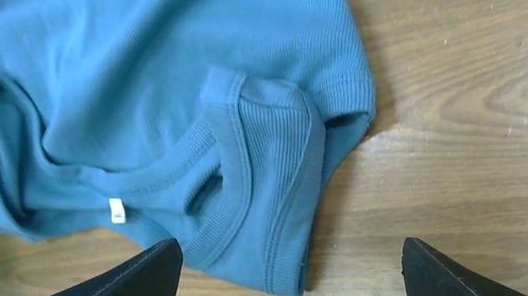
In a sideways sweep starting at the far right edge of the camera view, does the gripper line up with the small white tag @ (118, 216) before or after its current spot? after
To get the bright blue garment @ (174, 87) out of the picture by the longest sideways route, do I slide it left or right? right
